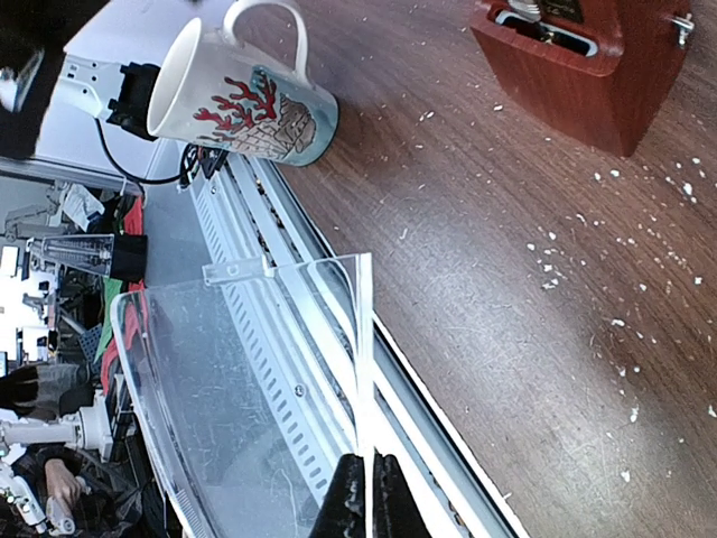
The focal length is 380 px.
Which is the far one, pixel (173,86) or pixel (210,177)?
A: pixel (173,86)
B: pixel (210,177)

B

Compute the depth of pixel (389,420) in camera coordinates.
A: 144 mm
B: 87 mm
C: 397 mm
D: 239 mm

D

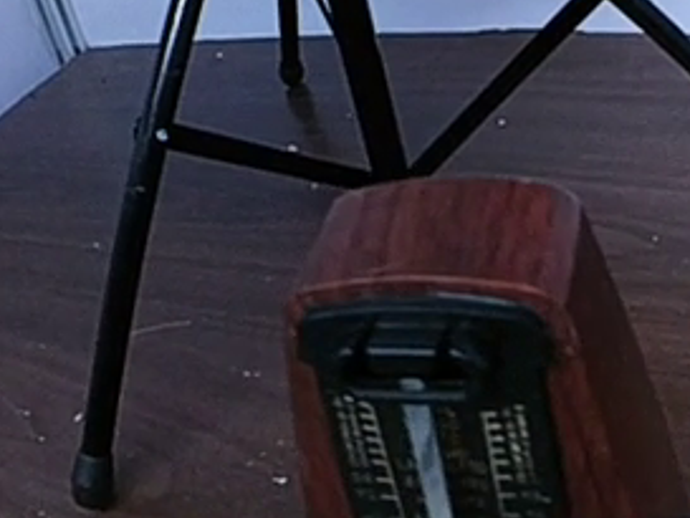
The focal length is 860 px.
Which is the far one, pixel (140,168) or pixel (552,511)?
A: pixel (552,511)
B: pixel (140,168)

B

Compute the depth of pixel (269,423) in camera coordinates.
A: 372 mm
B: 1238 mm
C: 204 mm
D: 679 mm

A

